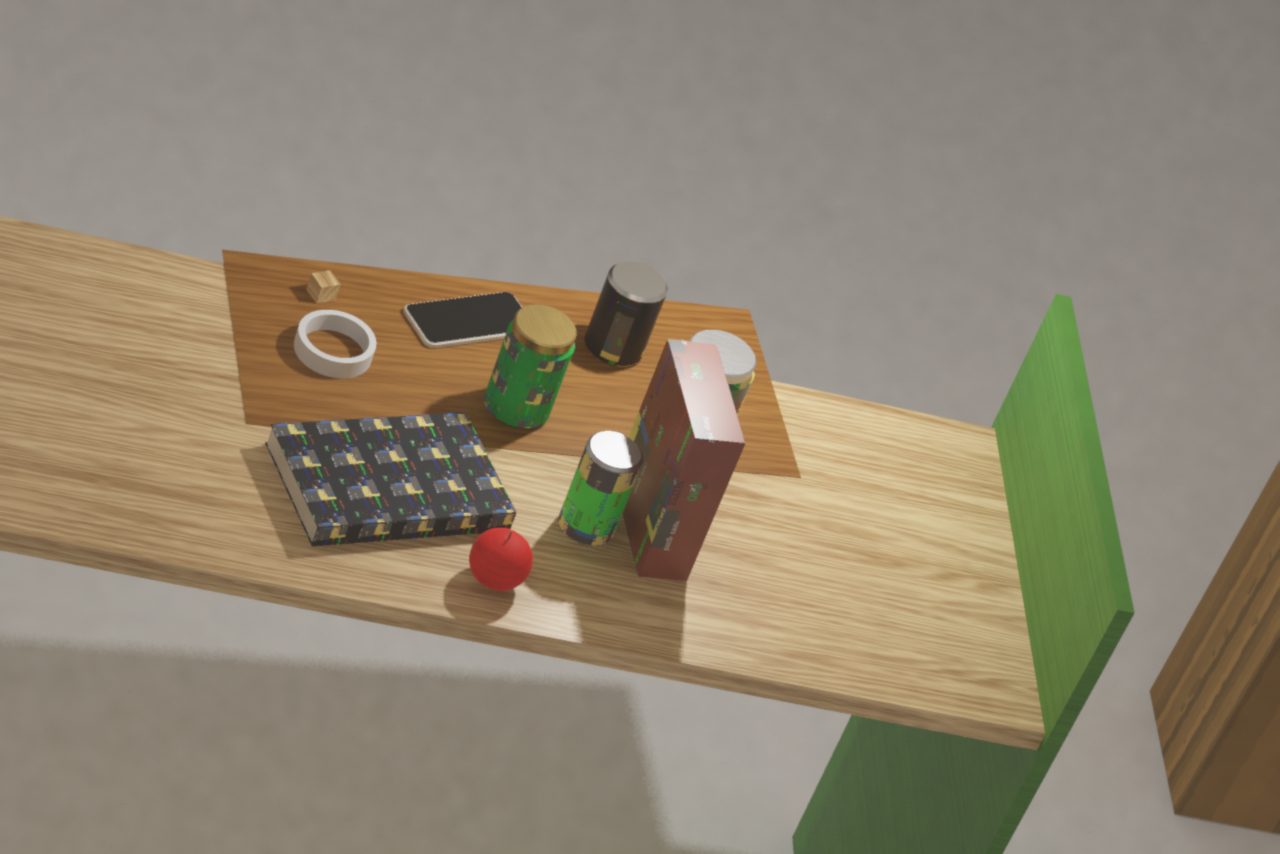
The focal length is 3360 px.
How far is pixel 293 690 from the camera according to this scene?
4.581 metres

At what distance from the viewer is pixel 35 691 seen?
4441 mm

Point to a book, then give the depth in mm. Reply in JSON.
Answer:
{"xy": [389, 478], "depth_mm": 3709}

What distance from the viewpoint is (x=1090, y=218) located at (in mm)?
6038

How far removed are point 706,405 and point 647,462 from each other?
0.422 feet

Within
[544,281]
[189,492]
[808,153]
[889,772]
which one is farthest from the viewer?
[808,153]

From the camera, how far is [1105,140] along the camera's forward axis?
624.9 cm

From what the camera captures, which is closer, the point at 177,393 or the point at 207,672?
the point at 177,393

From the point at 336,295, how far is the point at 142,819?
2.667ft

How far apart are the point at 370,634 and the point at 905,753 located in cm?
86.2

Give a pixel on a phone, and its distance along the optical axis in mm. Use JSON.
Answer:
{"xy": [463, 319], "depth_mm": 3990}

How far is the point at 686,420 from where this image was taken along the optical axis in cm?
365.3

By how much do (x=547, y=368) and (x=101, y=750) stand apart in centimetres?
96.7

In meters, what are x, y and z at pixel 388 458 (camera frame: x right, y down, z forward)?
(-0.280, 0.035, 3.733)

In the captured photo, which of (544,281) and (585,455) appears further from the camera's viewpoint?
(544,281)

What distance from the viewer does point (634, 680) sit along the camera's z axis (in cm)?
479.4

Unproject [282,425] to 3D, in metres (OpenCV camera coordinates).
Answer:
(-0.396, -0.002, 3.722)

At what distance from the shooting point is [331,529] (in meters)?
3.627

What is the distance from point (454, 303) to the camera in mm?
4007
